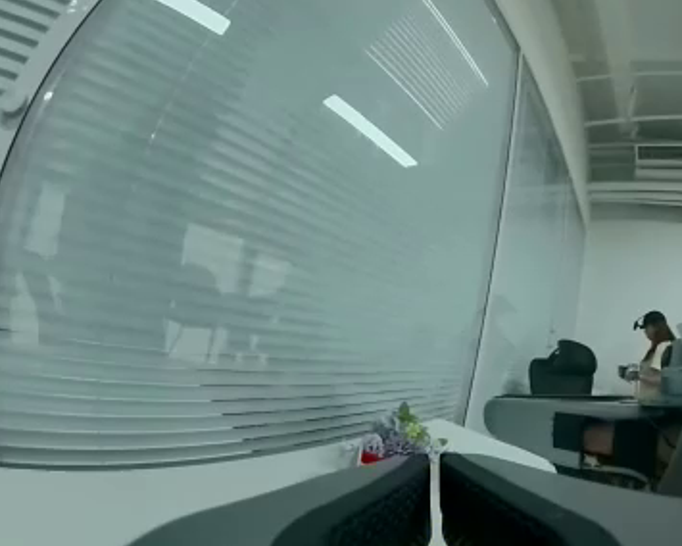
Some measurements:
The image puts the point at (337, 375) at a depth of 519 mm.
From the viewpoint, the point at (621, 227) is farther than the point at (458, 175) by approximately 1437 mm.
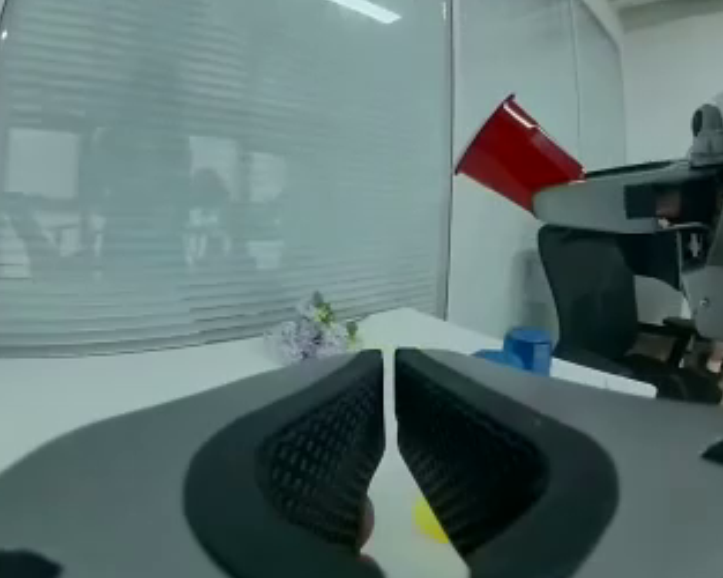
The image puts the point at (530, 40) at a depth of 1132 mm.
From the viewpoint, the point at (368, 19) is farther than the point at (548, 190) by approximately 479 mm.
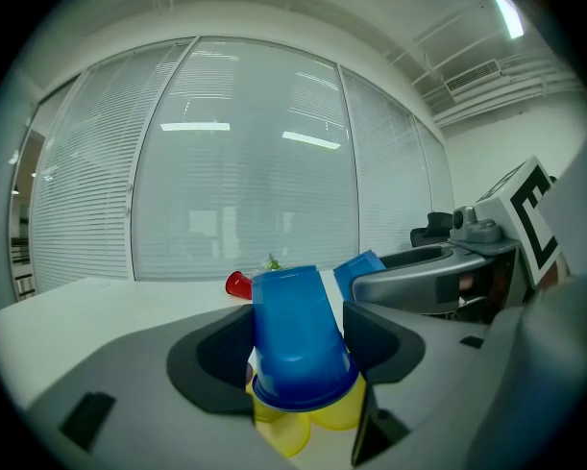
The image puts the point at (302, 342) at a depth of 67 mm.
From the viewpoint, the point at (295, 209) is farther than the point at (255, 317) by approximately 560 mm.
